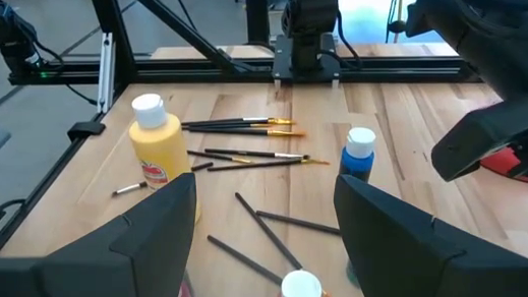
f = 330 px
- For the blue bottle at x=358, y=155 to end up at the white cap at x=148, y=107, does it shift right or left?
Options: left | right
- left
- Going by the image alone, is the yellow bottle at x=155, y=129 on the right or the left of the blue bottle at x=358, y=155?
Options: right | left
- left
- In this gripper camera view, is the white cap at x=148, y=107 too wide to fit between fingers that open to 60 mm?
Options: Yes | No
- No
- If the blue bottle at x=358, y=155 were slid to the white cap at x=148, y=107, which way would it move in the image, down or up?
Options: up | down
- up
